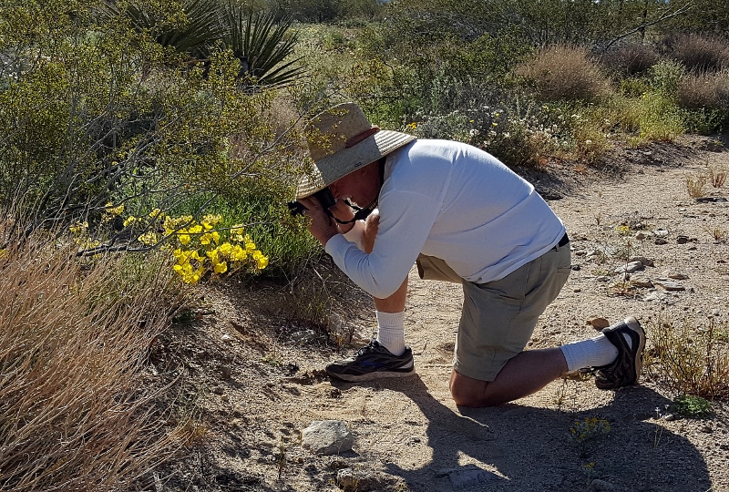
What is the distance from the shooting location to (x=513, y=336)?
3.21m

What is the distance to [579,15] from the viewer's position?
14.4 m

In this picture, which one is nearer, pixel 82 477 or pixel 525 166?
pixel 82 477

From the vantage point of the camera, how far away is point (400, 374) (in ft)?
11.7

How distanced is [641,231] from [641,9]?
11519 mm

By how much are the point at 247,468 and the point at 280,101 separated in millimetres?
6177

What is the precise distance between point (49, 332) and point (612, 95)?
10.3 metres

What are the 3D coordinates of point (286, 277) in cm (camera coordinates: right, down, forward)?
(-43, 18, 432)

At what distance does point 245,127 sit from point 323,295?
1438 mm

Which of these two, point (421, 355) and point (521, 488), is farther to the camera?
point (421, 355)

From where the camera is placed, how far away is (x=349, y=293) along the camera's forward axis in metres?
4.74

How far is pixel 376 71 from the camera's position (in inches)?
143

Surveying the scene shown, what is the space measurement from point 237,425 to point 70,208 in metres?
1.47

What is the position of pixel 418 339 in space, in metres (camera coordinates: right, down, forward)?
(0.30, 0.51, 4.25)

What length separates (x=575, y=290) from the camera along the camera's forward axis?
486cm

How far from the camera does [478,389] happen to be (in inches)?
127

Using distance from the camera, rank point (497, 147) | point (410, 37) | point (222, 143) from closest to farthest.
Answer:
point (222, 143), point (497, 147), point (410, 37)

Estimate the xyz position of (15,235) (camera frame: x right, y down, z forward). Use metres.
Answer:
(-1.36, -0.04, 3.02)

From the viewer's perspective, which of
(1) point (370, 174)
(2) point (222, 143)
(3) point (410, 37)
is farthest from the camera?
(3) point (410, 37)

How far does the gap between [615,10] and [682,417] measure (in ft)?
46.0

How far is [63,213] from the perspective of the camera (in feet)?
11.7

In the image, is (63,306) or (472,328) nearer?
(63,306)

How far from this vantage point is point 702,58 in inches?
567
